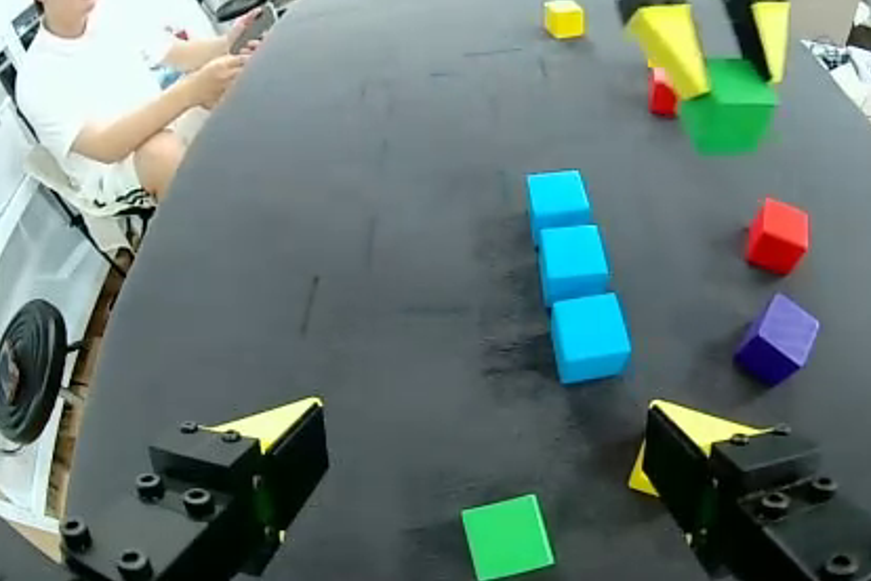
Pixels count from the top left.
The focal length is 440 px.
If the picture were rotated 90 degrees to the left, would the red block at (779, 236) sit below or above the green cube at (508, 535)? above
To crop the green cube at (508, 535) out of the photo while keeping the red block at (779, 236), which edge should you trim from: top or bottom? bottom
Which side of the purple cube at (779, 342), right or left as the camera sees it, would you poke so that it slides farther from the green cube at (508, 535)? left
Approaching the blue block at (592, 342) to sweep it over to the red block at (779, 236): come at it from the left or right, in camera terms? left
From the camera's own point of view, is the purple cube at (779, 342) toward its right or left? right
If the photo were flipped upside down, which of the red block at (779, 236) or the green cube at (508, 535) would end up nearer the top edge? the green cube
